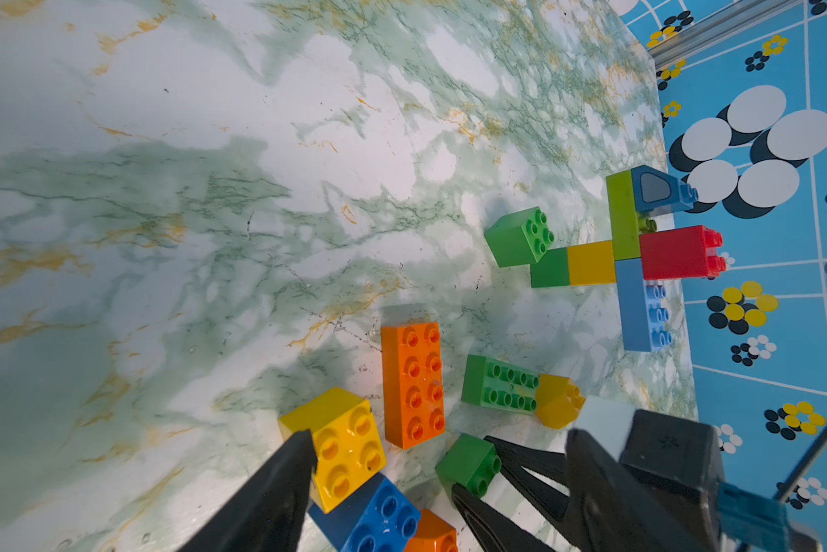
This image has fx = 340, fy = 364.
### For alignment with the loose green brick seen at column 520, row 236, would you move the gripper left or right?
Right

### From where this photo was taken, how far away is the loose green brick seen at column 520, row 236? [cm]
About 25.8 centimetres

